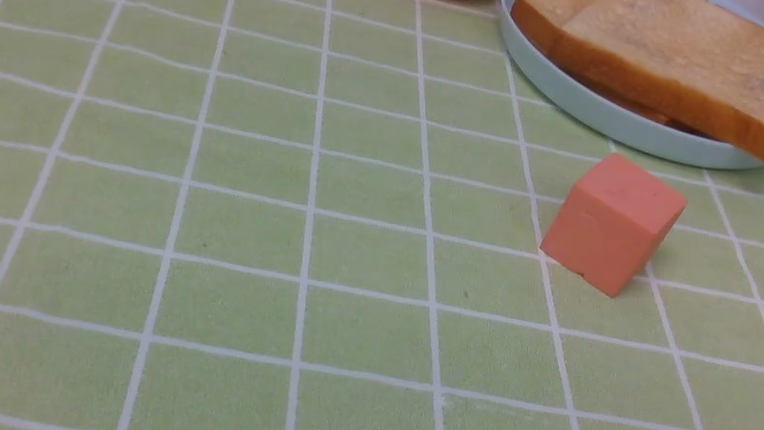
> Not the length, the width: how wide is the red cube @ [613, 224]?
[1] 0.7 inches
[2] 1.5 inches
2
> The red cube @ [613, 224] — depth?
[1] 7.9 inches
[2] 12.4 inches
2
